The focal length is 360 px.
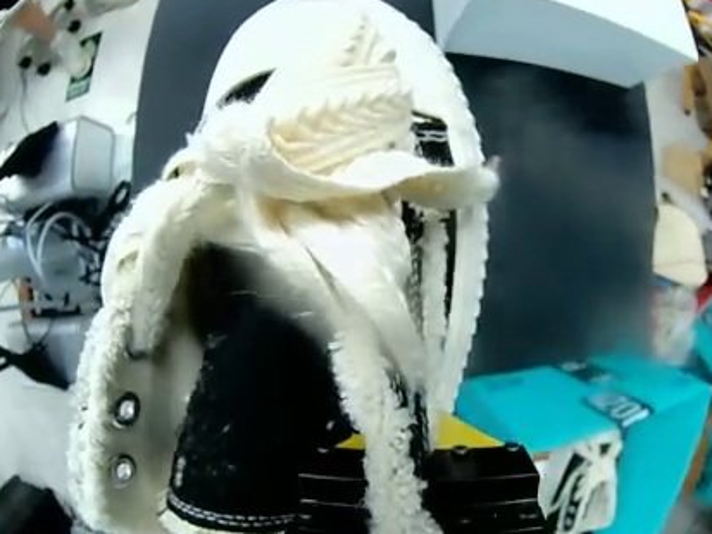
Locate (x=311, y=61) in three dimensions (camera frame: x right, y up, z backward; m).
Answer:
(-0.014, 0.056, -0.089)

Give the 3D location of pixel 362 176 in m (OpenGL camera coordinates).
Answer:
(0.001, 0.020, -0.080)

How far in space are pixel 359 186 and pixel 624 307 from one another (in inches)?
19.47

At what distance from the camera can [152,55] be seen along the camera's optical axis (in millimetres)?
348

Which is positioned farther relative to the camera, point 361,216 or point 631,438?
point 631,438

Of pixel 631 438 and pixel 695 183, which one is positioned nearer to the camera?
pixel 631 438

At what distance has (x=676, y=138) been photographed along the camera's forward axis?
3.594 feet

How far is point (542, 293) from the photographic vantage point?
0.395 metres

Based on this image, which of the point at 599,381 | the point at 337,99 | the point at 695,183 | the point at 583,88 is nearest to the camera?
the point at 337,99

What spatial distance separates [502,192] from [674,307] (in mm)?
1274

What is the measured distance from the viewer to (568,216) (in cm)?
38.8

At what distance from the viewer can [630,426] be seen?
0.378 m

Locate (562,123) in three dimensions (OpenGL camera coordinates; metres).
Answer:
(0.248, 0.184, -0.375)

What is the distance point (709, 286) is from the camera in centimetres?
101.0

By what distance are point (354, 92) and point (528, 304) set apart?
38.3 centimetres

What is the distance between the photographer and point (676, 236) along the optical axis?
38.30 inches

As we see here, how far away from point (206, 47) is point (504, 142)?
372mm

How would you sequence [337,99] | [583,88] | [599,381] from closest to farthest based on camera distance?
[337,99] < [599,381] < [583,88]

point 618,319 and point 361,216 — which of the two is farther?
point 618,319

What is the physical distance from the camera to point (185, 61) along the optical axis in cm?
35.2

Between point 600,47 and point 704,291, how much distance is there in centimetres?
144.5

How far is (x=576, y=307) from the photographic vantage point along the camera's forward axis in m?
0.399

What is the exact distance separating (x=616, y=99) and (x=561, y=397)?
0.407 metres
